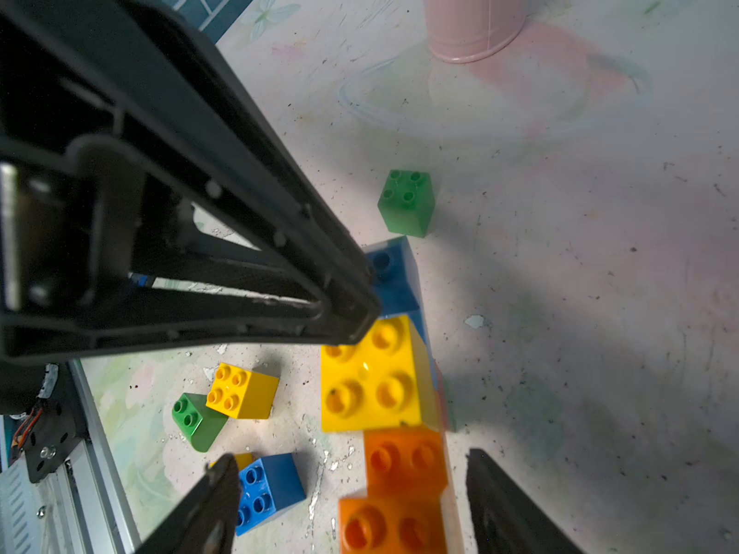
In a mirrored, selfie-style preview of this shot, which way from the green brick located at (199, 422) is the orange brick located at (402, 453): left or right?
left
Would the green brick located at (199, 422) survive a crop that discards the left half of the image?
no
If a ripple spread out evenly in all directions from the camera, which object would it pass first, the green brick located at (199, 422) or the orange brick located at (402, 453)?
the orange brick
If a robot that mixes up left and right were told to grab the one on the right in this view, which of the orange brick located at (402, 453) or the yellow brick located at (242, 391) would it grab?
the yellow brick
